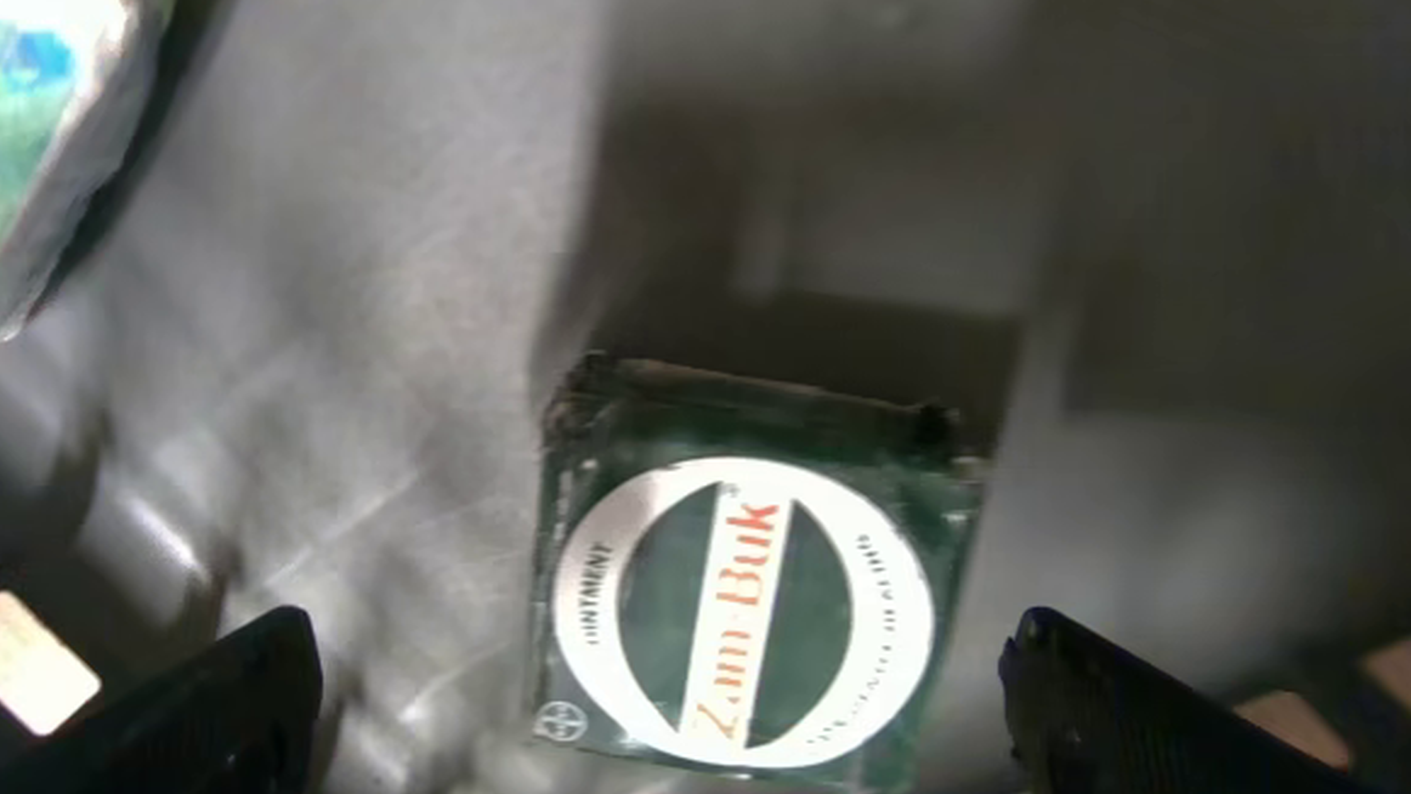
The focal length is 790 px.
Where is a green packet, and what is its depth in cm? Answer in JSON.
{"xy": [758, 503], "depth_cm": 10.4}
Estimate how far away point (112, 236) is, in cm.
13.5
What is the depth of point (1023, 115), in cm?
11.3
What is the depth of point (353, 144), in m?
0.125
